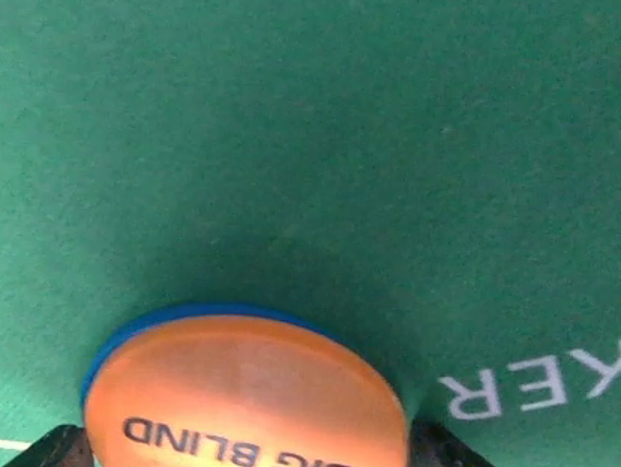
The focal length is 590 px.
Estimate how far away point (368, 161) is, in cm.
6.7
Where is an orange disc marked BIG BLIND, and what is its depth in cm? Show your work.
Pixel: (246, 427)
Edges: (86, 401), (405, 454)
Apparent size = sqrt((405 - 86)^2 + (454 - 401)^2) = 323 px
Real size: about 4.8 cm
Distance = focal length * real size / apparent size = 590 * 4.8 / 323 = 8.8 cm
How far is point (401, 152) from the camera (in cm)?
6.5
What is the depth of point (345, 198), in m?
0.070
